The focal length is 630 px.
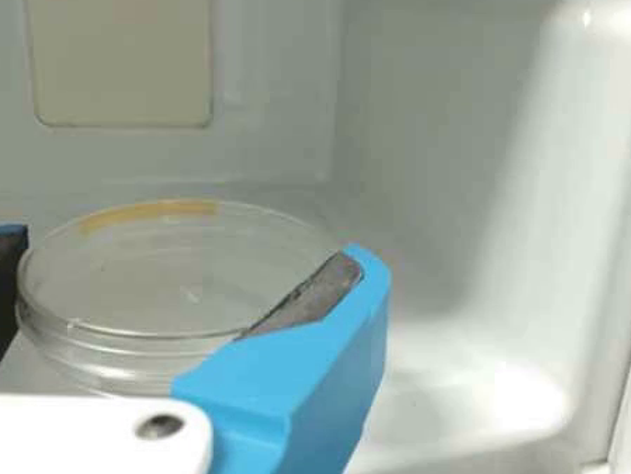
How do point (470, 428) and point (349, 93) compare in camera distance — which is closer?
point (470, 428)

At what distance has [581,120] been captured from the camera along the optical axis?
19.7 centimetres

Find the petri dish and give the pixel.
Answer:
(165,296)

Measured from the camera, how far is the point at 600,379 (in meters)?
0.203

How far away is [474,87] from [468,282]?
82mm

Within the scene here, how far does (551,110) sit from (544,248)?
48 mm

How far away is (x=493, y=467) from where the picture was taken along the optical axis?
20.6 cm

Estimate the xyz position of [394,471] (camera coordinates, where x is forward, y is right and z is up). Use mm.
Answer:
(197, 24, -71)

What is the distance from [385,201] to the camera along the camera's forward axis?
34.5 centimetres

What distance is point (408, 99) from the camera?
1.023 feet

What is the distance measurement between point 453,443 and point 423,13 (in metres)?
0.191

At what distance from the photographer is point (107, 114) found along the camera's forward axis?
14.76 inches

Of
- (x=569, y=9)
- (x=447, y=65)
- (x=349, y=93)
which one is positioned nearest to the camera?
(x=569, y=9)

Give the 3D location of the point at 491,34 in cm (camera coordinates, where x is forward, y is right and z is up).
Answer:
(24.2, 6.9, 8.0)

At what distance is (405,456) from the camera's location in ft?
0.653

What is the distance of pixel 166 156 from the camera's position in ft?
1.278

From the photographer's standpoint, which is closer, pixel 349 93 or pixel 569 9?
pixel 569 9

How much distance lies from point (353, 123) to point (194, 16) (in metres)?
0.108
